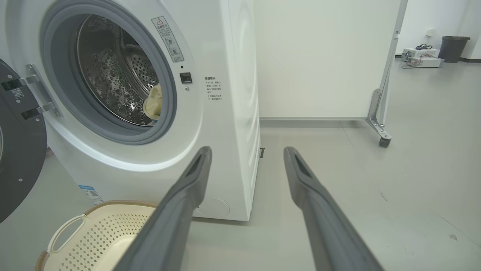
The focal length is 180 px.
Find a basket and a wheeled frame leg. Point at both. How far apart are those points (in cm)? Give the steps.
Basket: pixel (92, 249), depth ≈ 49.9 cm
Wheeled frame leg: pixel (371, 119), depth ≈ 94.1 cm
Difference in the image plane ≈ 117.9 cm
Depth difference = 94.1 − 49.9 = 44.2 cm
Distance = √(difference in the image plane² + depth difference²) = √(117.9² + 44.2²) = 125.9 cm
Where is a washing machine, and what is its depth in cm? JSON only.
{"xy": [91, 51], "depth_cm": 53.3}
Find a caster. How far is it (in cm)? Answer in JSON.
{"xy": [384, 141], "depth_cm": 83.3}
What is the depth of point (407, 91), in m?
1.408
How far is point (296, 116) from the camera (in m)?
1.015
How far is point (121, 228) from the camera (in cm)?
55.8
